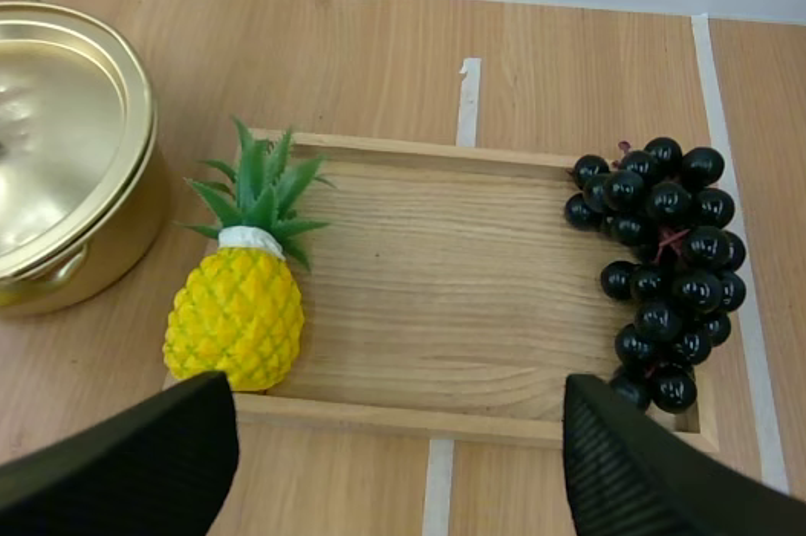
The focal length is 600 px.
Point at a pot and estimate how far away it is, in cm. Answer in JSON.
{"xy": [69, 170], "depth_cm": 27.6}
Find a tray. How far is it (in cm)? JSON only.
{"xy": [453, 300], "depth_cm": 32.0}
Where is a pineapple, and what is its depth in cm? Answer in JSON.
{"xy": [236, 316], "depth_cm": 25.2}
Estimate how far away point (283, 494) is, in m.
0.281
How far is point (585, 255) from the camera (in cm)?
33.4
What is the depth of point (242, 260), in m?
0.266
